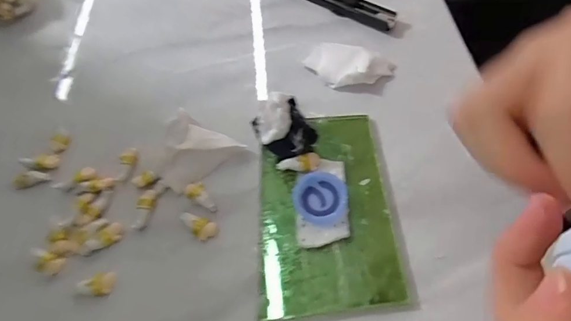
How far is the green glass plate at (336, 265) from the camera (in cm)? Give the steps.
Edges: (335, 115), (335, 314)
Actual span ≈ 10.2 cm
Span in pixels = 314 - 115 = 199 px
Focal length ≈ 410 px
Distance = focal length · actual span / span in pixels = 410 · 10.2 / 199 = 21.0 cm
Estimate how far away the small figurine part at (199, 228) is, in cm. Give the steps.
Edges: (180, 216), (216, 235)
Actual span ≈ 2.1 cm
Span in pixels = √((216 - 180)² + (235 - 216)²) = 41 px
Distance = focal length · actual span / span in pixels = 410 · 2.1 / 41 = 21.0 cm
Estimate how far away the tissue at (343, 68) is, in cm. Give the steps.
Edges: (302, 62), (393, 73)
Actual span ≈ 5.8 cm
Span in pixels = √((393 - 302)² + (73 - 62)²) = 92 px
Distance = focal length · actual span / span in pixels = 410 · 5.8 / 92 = 25.8 cm
